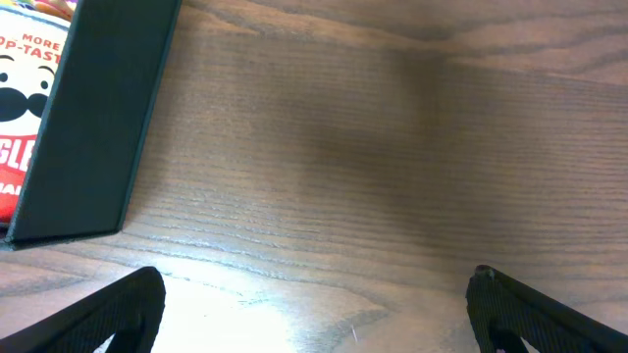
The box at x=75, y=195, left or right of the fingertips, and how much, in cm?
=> 11.4 cm left.
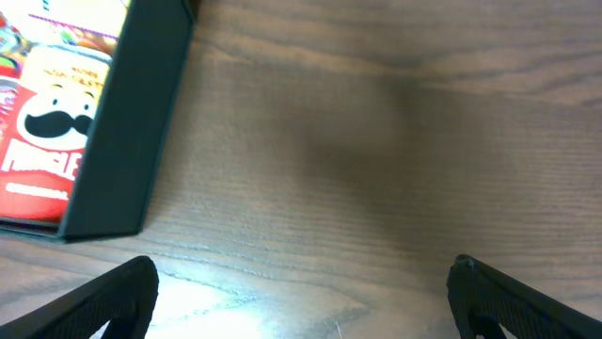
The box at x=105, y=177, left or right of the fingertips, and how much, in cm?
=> 11.2 cm left.
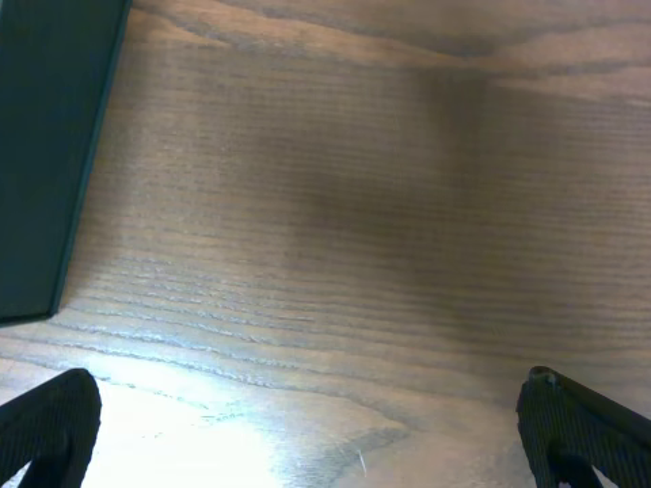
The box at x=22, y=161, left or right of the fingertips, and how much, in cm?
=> 10.9 cm left.
